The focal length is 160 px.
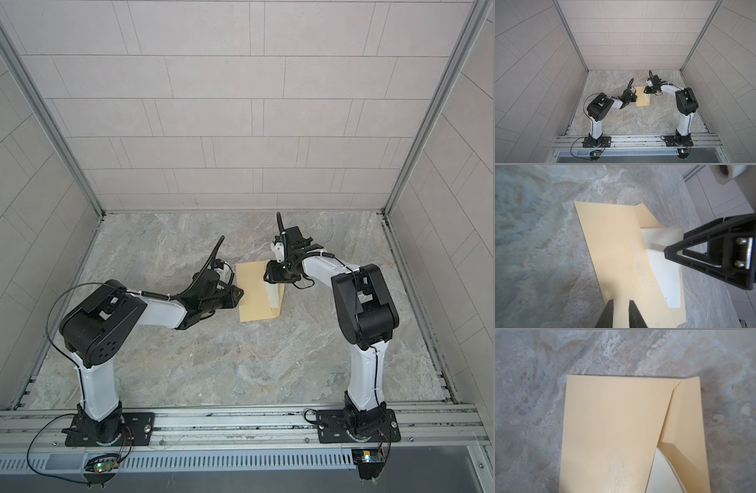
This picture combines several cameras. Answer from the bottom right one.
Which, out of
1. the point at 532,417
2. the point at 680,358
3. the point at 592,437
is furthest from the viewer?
the point at 532,417

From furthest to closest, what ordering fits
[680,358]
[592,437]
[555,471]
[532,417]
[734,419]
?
[532,417] > [555,471] > [592,437] > [680,358] > [734,419]

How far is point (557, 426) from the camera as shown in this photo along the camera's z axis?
175 millimetres

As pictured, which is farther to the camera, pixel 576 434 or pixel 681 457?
pixel 576 434

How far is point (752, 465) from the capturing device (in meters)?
0.086

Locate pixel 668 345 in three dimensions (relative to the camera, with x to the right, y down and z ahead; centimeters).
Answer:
(3.2, -4.3, 12.5)

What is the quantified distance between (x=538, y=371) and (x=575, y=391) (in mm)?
56

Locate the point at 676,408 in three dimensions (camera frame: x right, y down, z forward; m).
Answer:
(0.036, -0.001, 0.111)

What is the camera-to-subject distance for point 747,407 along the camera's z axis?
93mm

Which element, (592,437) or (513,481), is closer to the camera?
(592,437)

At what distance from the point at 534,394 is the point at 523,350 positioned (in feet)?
0.155

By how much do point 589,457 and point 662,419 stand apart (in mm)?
75

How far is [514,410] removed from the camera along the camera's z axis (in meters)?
0.213

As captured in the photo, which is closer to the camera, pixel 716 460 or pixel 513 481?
pixel 716 460

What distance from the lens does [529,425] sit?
197 millimetres

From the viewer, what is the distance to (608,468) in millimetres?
136

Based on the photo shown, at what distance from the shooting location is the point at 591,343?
0.531 ft

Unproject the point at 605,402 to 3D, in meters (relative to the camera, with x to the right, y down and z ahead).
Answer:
(-0.016, -0.006, 0.146)

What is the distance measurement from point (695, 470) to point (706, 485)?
0.012m

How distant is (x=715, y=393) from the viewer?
0.339ft

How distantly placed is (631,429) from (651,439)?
0.019m

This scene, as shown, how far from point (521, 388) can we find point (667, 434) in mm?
177

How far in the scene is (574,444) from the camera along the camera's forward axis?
0.526 ft
